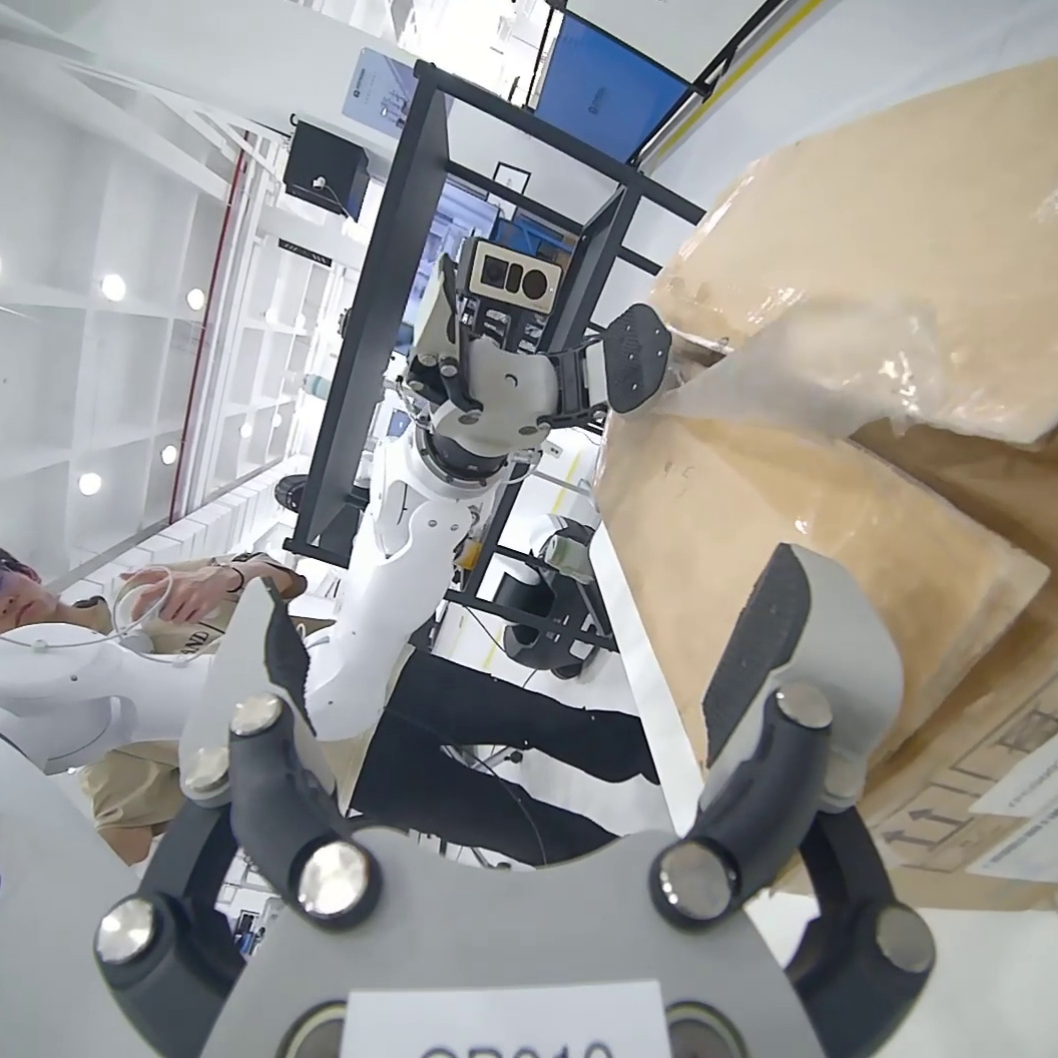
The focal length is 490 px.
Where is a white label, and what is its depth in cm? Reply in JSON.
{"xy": [576, 1019], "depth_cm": 5.1}
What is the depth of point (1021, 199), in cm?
11.8
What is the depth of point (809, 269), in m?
0.19
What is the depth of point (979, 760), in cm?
11.6
